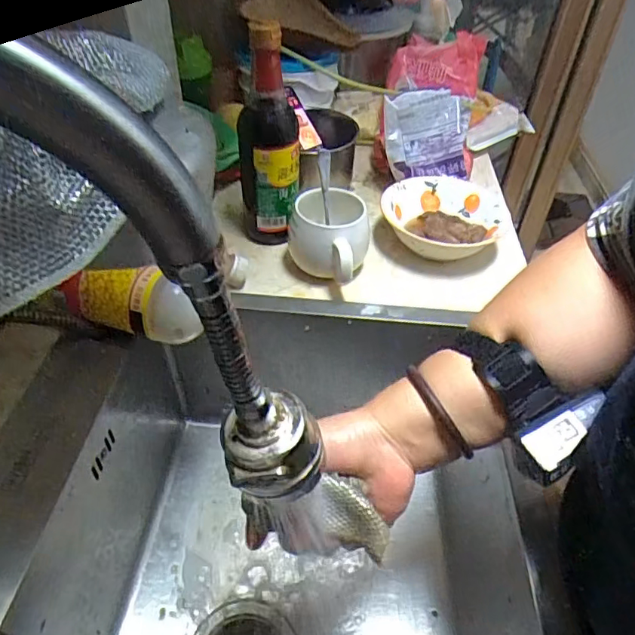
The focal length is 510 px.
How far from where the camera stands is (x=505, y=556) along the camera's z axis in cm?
40.9

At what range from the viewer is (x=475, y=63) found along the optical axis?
2.685ft

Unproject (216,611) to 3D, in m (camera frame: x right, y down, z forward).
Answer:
(-0.104, 0.302, 0.528)

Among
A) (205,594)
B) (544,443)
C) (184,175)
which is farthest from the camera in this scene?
(205,594)

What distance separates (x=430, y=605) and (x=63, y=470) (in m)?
0.39

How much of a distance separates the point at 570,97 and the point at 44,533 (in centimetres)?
128.3

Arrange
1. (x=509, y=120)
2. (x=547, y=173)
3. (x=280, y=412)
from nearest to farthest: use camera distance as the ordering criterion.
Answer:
(x=280, y=412)
(x=509, y=120)
(x=547, y=173)

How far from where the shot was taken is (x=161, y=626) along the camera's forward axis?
519 mm

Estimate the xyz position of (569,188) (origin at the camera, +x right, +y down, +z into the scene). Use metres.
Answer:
(1.078, -0.550, 2.201)

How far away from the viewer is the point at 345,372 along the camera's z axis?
615mm

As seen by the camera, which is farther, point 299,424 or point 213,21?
point 213,21

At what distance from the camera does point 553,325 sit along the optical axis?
0.34 metres

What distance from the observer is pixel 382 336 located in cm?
56.9

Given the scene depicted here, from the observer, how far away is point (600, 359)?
1.091ft

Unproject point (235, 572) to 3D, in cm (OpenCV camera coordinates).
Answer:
(-8.7, 27.3, 55.0)

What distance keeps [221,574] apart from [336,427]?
0.29 m

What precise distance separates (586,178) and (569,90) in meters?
1.24

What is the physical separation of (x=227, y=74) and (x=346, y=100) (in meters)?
0.23

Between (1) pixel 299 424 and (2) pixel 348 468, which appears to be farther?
(2) pixel 348 468

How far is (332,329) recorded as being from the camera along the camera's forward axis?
566mm

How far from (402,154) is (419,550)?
18.91 inches

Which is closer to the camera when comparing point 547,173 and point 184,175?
point 184,175

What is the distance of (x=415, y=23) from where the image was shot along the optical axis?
86.8 centimetres
